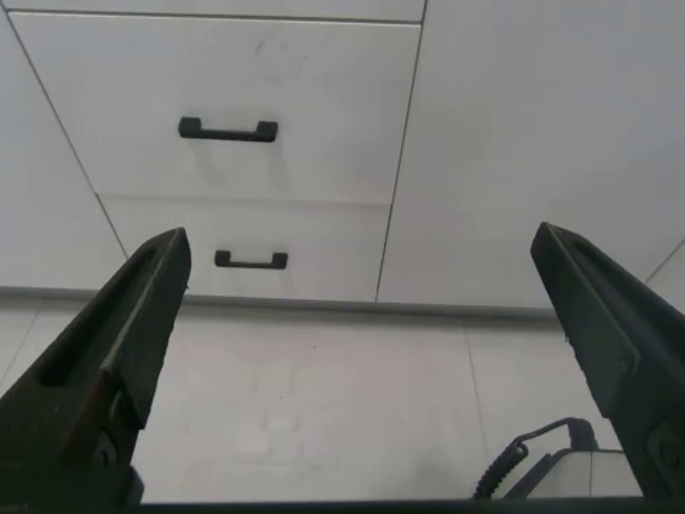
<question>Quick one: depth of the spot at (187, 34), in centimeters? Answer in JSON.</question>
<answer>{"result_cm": 42.3}</answer>
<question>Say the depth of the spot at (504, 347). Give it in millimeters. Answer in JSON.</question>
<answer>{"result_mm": 818}</answer>
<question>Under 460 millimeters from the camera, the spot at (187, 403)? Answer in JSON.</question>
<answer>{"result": false}</answer>
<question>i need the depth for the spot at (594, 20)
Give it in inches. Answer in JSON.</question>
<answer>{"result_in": 16.2}</answer>
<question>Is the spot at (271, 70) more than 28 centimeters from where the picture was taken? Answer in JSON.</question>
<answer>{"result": true}</answer>
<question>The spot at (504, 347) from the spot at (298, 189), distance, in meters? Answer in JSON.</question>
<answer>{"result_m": 0.486}</answer>
